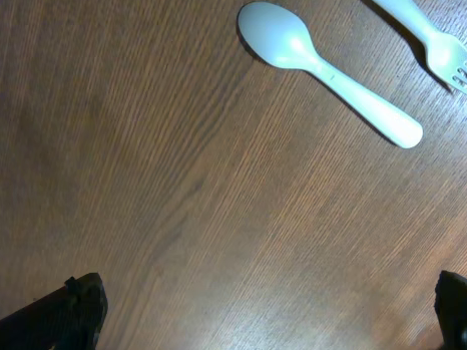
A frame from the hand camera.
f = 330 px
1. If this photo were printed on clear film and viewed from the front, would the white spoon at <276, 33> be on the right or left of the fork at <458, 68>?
left
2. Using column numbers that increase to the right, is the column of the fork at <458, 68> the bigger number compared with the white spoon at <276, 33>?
yes
